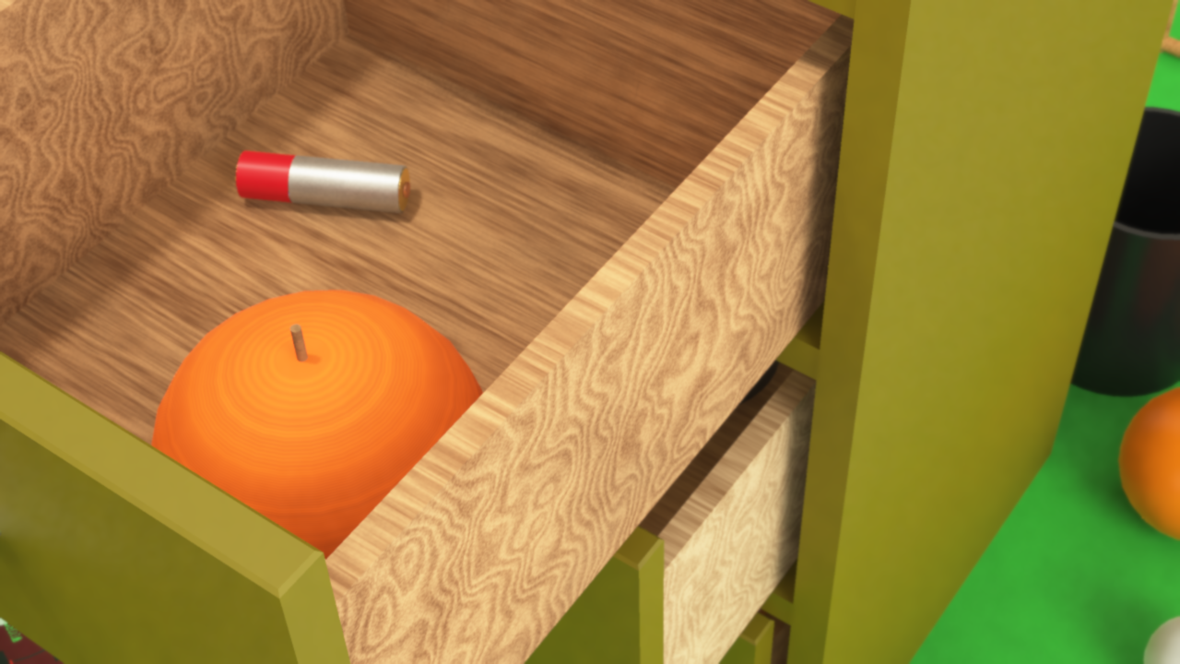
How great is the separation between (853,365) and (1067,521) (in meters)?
0.337

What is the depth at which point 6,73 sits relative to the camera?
0.482 metres

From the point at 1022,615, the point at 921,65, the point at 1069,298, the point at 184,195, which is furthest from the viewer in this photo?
the point at 1022,615

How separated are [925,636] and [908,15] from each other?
1.352 ft

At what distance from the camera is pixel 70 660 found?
0.445 meters

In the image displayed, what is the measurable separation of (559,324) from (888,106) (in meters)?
0.101

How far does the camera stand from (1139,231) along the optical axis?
774 mm

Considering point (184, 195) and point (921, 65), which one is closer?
point (921, 65)

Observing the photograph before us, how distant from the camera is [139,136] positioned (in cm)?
53.7

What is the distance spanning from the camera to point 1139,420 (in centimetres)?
78.1

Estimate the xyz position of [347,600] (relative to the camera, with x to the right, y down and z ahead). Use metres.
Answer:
(-0.047, 0.052, 0.355)

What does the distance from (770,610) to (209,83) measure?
0.256 meters

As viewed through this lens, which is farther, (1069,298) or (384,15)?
(1069,298)

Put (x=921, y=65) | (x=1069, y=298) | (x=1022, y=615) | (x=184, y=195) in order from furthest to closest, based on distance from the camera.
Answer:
(x=1022, y=615) → (x=1069, y=298) → (x=184, y=195) → (x=921, y=65)

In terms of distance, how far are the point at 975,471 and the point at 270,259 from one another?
0.303 meters

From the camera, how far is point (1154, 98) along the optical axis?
3.225 feet

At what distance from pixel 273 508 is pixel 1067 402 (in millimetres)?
534

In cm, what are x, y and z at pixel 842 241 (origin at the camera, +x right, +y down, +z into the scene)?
(6.6, -2.4, 47.6)

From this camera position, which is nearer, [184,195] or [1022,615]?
[184,195]

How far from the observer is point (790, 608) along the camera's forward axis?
61.5cm

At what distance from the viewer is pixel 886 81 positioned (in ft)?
1.407

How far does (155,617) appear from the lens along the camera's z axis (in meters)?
0.380

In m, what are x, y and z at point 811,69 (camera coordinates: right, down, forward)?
(0.054, -0.064, 0.447)
